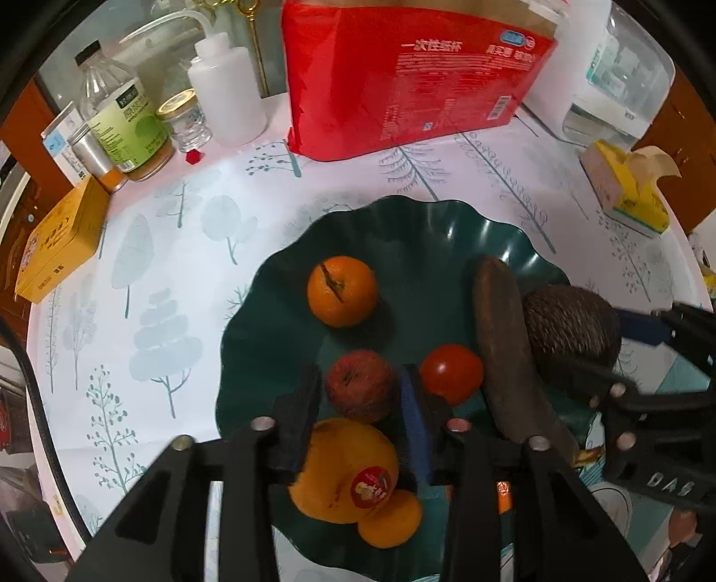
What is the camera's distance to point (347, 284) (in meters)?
0.141

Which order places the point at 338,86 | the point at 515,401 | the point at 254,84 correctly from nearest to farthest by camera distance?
the point at 515,401
the point at 338,86
the point at 254,84

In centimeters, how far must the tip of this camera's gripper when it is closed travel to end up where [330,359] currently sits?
3.2

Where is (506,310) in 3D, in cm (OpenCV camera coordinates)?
(8.3, 0.4, 13.6)

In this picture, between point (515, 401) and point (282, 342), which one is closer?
point (515, 401)

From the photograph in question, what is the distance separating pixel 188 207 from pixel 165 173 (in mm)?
87

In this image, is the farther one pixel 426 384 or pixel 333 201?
pixel 333 201

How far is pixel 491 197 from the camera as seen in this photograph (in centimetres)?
21.0

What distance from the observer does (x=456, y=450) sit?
0.068 m

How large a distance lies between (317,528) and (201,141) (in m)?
0.358

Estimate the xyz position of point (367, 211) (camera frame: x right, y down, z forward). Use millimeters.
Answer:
(7, -59, 169)

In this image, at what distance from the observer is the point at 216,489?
0.132 m

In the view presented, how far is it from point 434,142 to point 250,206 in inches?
7.34

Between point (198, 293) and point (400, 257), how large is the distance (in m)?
0.146

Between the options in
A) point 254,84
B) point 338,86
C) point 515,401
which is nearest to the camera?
point 515,401

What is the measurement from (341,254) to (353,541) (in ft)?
0.564

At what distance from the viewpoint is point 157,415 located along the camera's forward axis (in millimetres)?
146

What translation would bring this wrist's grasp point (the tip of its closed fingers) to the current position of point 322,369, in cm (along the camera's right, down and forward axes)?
(-2.0, 0.3, 2.7)

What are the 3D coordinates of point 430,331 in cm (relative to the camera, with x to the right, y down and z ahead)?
(4.5, 1.7, 16.3)

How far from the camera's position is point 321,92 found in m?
0.147

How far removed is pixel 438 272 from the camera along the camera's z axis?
175 mm

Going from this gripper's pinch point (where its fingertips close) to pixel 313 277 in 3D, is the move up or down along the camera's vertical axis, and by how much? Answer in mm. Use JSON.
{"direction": "up", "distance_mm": 49}

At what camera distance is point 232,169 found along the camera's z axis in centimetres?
22.3

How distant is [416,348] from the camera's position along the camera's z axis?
159 millimetres

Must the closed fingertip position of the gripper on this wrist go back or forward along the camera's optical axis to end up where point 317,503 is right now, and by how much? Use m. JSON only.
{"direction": "back", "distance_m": 0.041}

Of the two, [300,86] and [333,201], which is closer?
[300,86]

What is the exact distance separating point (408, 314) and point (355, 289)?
0.142 ft
